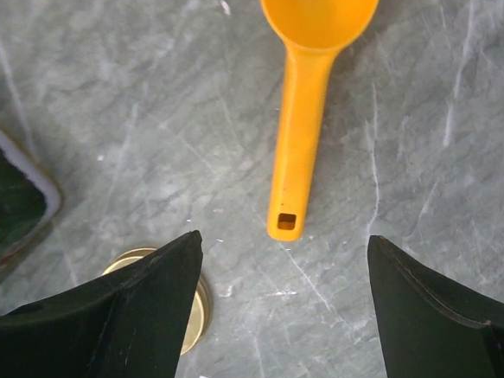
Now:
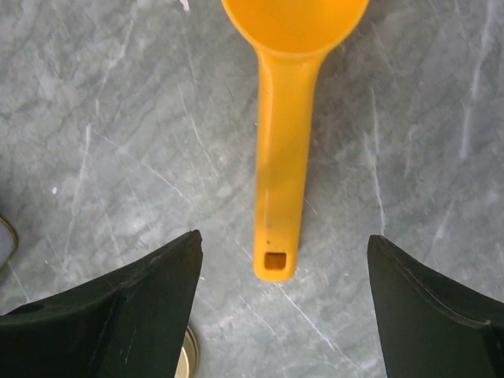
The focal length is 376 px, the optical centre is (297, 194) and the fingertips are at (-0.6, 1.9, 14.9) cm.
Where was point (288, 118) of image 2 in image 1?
[306, 102]
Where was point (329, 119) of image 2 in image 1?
[337, 108]
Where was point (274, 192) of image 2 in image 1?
[291, 161]
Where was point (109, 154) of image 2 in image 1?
[151, 128]
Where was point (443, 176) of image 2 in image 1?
[428, 160]
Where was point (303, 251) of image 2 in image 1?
[309, 219]
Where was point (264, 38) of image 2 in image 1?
[292, 34]
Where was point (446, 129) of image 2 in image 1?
[432, 121]
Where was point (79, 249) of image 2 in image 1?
[116, 210]
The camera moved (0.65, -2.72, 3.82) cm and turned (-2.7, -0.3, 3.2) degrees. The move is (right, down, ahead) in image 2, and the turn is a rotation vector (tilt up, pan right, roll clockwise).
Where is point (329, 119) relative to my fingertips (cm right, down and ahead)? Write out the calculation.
Match in image 1: (337, 108)
Lens distortion: small
With the camera's turn undone = (337, 108) rotated by (2.7, 0.3, -3.2) degrees = (334, 87)
Parallax in y = 87 − 119 = -32 px
Pixels from centre = 87 − 194 = -107 px
Depth = (focal length × move down − pixels from centre × move ahead) ÷ parallax = (376 × (-2.72) − (-107) × 3.82) ÷ (-32) = (-1022.72 − (-408.74)) ÷ (-32) = -613.98 ÷ (-32) = 19.2 cm
Right of the camera = (x − centre x) × depth ÷ focal length = (329 − 297) × 19.2 ÷ 376 = 1.6 cm
Down from the camera = (y − centre y) × depth ÷ focal length = (119 − 194) × 19.2 ÷ 376 = -3.8 cm
Offset = (right, down, depth) − fingertips = (1.6, -3.8, 19.2) − (-0.6, 1.9, 14.9) = (2.2, -5.7, 4.3) cm
Would closing now pinch that exact spot? no
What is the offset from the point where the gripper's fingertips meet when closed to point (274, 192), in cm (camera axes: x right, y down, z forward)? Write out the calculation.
Match in image 1: (291, 161)
Lens distortion: small
With the camera's turn undone = (291, 161) rotated by (2.7, 0.3, -3.2) degrees = (291, 143)
Parallax in y = 143 − 192 = -49 px
Pixels from centre = 143 − 194 = -51 px
Depth = (focal length × move down − pixels from centre × move ahead) ÷ parallax = (376 × (-2.72) − (-51) × 3.82) ÷ (-49) = (-1022.72 − (-194.82)) ÷ (-49) = -827.9 ÷ (-49) = 16.9 cm
Right of the camera = (x − centre x) × depth ÷ focal length = (274 − 297) × 16.9 ÷ 376 = -1.0 cm
Down from the camera = (y − centre y) × depth ÷ focal length = (192 − 194) × 16.9 ÷ 376 = -0.1 cm
Offset = (right, down, depth) − fingertips = (-1.0, -0.1, 16.9) − (-0.6, 1.9, 14.9) = (-0.4, -2.0, 2.0) cm
Would closing now pinch that exact spot? no
